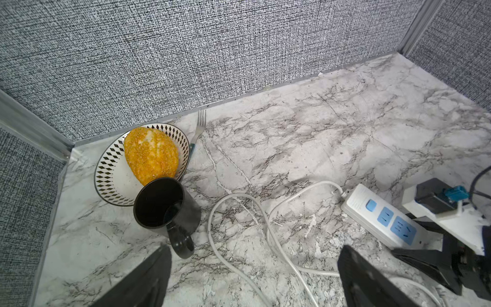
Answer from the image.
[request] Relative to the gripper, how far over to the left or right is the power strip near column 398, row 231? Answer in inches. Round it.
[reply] Right 10 inches.
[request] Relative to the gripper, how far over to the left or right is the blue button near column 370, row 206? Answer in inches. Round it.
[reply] Right 9 inches.
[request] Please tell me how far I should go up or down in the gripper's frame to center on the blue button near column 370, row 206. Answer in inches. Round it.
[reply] Down 5 inches.
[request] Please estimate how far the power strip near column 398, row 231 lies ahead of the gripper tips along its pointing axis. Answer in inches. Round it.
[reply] ~6 inches.
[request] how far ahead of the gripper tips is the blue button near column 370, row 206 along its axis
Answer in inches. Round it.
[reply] ~7 inches.
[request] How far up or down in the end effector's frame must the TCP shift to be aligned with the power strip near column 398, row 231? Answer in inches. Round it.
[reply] Down 6 inches.
